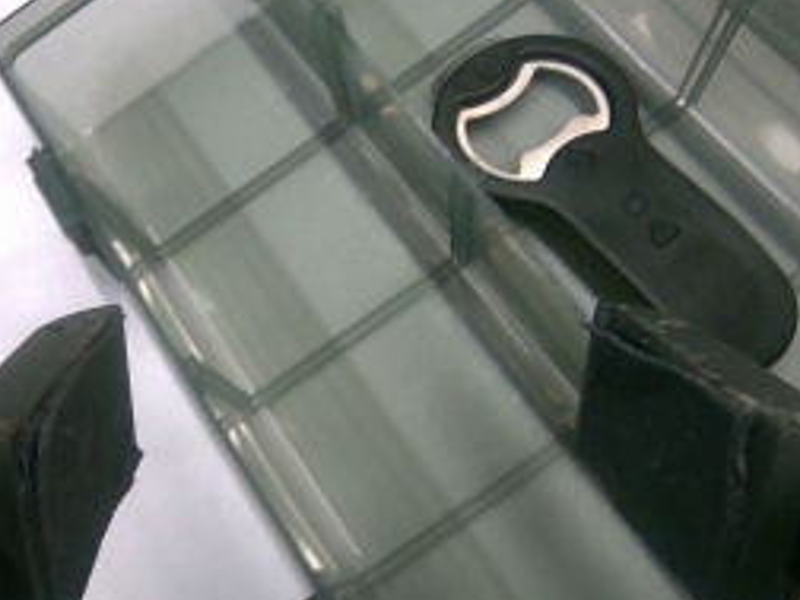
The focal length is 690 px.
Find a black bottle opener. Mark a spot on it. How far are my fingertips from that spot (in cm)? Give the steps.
Where the fingertips would meet: pixel (361, 404), depth ≈ 11.2 cm
Black bottle opener: pixel (595, 176), depth ≈ 15.4 cm
Ahead = object depth - fingertip depth = 15.4 - 11.2 = 4.2 cm
Right of the fingertips ≈ 5.6 cm
Down from the fingertips ≈ -4.9 cm
Total distance = √(ahead² + right² + down²) = √(4.2² + 5.6² + (-4.9)²) = 8.5 cm
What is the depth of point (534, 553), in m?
0.150
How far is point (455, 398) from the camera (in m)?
0.160
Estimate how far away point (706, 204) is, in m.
0.146
